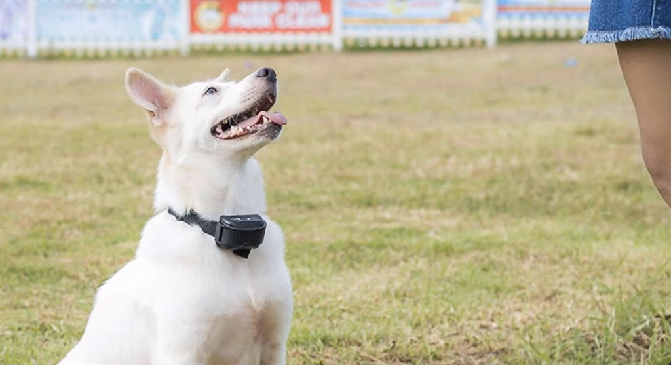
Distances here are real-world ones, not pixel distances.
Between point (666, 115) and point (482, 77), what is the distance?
12180mm

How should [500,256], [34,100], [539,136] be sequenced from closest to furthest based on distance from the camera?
[500,256]
[539,136]
[34,100]

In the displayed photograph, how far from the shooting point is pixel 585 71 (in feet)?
50.0

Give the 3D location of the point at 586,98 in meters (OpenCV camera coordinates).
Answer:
(3.03, -1.01, 12.62)

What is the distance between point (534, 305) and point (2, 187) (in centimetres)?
458

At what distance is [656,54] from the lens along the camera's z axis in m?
3.20

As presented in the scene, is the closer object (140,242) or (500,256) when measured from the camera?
(140,242)

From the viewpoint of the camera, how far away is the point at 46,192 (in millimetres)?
7773

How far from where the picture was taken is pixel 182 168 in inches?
136

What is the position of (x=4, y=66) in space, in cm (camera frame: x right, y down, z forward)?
(-572, -201, 1809)

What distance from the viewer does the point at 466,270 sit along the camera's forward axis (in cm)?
575

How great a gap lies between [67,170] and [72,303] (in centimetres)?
340

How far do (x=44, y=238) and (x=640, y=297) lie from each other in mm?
3717

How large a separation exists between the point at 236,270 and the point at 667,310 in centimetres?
211

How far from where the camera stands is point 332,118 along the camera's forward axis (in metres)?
11.5

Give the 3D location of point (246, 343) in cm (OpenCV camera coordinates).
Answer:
(-28, 51, 329)

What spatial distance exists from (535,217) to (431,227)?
29.4 inches

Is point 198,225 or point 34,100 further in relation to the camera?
point 34,100

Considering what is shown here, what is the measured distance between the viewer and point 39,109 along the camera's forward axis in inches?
488

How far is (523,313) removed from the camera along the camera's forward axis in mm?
5008

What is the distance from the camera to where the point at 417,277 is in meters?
5.67

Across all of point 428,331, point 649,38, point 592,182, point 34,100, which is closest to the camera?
point 649,38

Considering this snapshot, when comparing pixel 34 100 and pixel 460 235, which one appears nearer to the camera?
pixel 460 235
